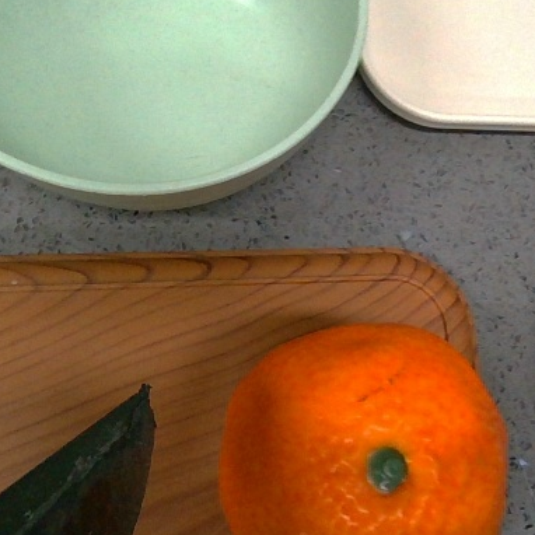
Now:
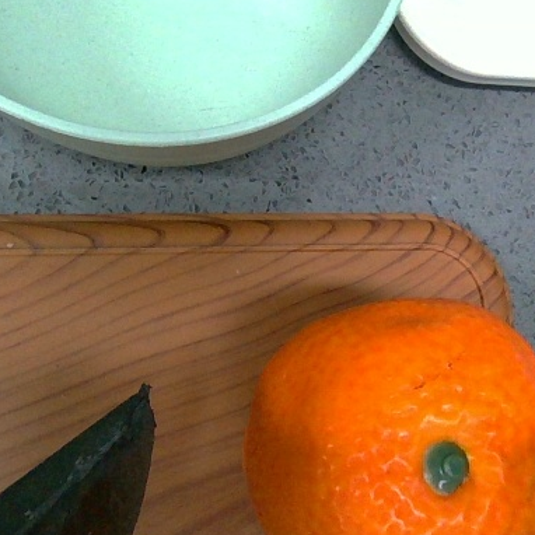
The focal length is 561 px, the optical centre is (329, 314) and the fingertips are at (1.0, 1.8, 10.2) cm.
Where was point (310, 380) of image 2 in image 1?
[269, 395]
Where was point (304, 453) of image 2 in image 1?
[264, 458]
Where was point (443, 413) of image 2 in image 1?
[384, 422]
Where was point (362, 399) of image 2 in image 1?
[313, 411]
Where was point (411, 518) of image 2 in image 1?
[355, 514]
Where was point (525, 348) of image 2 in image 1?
[463, 365]
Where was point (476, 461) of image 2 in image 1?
[413, 464]
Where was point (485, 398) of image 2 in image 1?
[421, 409]
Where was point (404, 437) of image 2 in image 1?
[349, 443]
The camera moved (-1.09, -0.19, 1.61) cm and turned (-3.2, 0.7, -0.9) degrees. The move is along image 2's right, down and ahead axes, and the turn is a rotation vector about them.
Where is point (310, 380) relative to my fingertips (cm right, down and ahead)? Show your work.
Match in image 1: (269, 395)
Lens distortion: small
With the camera's turn undone = (269, 395) rotated by (3.2, -0.7, 0.9) degrees = (261, 362)
Parallax in x = 261 - 310 = -49 px
Pixels from centre = 261 - 329 = -68 px
Depth = (focal length · move right - pixels from centre · move ahead) / parallax = (561 · (-1.09) - (-68) · 1.61) / (-49) = (-611.49 - (-109.48)) / (-49) = -502.01 / (-49) = 10.2 cm
Right of the camera = (x - centre x) · depth / focal length = (310 - 329) · 10.2 / 561 = -0.3 cm
Down from the camera = (y - centre y) · depth / focal length = (380 - 314) · 10.2 / 561 = 1.2 cm
Offset = (right, down, depth) - fingertips = (-0.3, 1.2, 10.2) - (1.0, 1.8, 10.2) = (-1.3, -0.6, 0.0) cm
Between the fingers? yes
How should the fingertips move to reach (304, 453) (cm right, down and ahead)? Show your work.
Match in image 1: (264, 458)
Lens distortion: small
With the camera's turn undone = (264, 458) rotated by (3.2, -0.7, 0.9) degrees = (256, 424)
Parallax in x = 256 - 304 = -48 px
Pixels from centre = 256 - 329 = -73 px
Depth = (focal length · move right - pixels from centre · move ahead) / parallax = (561 · (-1.09) - (-73) · 1.61) / (-48) = (-611.49 - (-117.53)) / (-48) = -493.96 / (-48) = 10.3 cm
Right of the camera = (x - centre x) · depth / focal length = (304 - 329) · 10.3 / 561 = -0.5 cm
Down from the camera = (y - centre y) · depth / focal length = (453 - 314) · 10.3 / 561 = 2.6 cm
Offset = (right, down, depth) - fingertips = (-0.5, 2.6, 10.3) - (1.0, 1.8, 10.2) = (-1.5, 0.8, 0.1) cm
Between the fingers? yes
